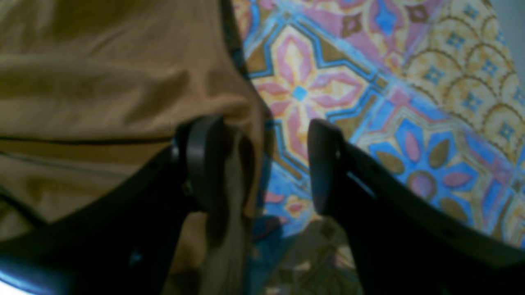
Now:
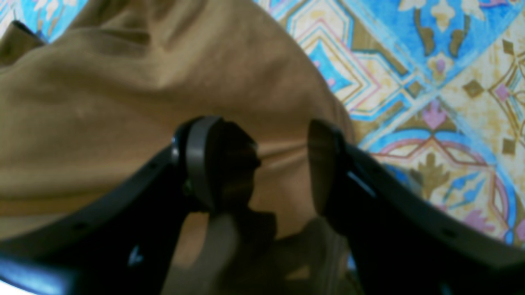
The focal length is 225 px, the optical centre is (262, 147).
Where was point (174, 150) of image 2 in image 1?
on the gripper
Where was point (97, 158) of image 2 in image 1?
out of view
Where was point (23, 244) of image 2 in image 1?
on the gripper
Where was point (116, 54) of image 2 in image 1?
out of view
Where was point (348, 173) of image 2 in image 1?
on the gripper
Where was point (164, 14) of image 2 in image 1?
out of view
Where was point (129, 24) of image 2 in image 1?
out of view
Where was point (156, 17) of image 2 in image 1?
out of view
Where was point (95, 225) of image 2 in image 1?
on the gripper
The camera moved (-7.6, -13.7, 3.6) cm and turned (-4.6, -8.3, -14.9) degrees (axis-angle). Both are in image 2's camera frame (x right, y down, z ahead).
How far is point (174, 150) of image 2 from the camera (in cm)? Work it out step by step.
In image 1: it moves with the camera, so can't triangulate
Estimated depth ≈ 8.3 cm
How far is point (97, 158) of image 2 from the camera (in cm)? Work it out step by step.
In image 1: out of view, so can't triangulate
Estimated depth ≈ 11.7 cm
